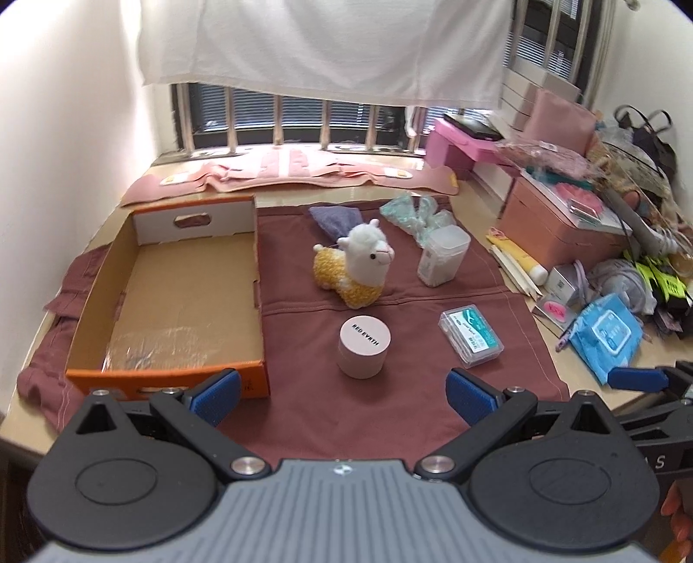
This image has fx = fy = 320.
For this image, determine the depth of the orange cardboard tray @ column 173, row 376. Roughly 26.0 centimeters from the viewpoint.
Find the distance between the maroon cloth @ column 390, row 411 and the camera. Somewhere near 33.0 centimeters.
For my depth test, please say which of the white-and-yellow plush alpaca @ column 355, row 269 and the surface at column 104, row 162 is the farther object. Probably the surface at column 104, row 162.
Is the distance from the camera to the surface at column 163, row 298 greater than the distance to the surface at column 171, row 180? no
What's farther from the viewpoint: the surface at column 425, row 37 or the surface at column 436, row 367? The farther one is the surface at column 425, row 37.
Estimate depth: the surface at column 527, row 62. The camera is 61.5 centimeters from the surface at column 527, row 62.
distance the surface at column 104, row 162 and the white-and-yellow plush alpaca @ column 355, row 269 roughly 61.8 centimeters
